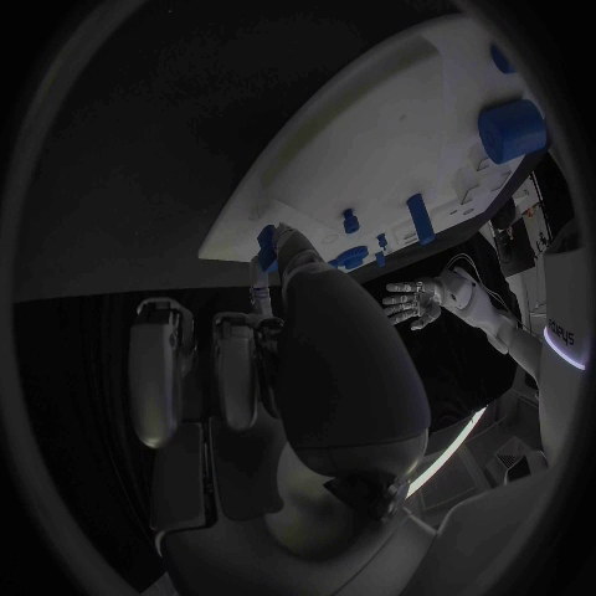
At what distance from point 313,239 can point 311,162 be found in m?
0.128

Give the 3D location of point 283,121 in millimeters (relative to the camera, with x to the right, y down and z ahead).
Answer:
(-6, -79, 73)

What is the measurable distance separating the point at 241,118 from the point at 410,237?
317 millimetres

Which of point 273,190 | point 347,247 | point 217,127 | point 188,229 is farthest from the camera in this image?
point 347,247

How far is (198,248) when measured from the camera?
0.165 metres

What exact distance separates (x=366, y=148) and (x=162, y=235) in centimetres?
17.2

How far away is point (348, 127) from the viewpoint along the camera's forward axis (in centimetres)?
6.2

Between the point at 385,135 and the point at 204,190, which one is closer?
the point at 385,135

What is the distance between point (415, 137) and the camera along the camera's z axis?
0.211 feet

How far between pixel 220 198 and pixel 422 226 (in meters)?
0.178

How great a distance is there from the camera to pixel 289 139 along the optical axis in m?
0.076

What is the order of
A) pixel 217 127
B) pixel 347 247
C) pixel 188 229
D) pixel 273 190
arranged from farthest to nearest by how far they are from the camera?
1. pixel 347 247
2. pixel 188 229
3. pixel 273 190
4. pixel 217 127

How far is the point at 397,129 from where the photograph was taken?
61 millimetres

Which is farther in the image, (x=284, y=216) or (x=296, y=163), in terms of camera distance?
(x=284, y=216)

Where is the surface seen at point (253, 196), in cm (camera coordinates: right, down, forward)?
(-3.0, -6.1, 11.4)

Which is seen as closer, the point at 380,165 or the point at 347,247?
the point at 380,165

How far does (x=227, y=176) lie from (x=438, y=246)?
682mm

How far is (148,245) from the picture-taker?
0.124 metres

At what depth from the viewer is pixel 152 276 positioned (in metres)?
0.177

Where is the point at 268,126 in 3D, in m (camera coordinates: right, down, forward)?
(-0.014, -0.077, 0.074)

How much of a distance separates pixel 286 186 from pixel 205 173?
5.5cm

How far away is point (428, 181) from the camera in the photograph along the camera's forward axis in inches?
4.13

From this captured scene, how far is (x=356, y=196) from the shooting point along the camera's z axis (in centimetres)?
11.7
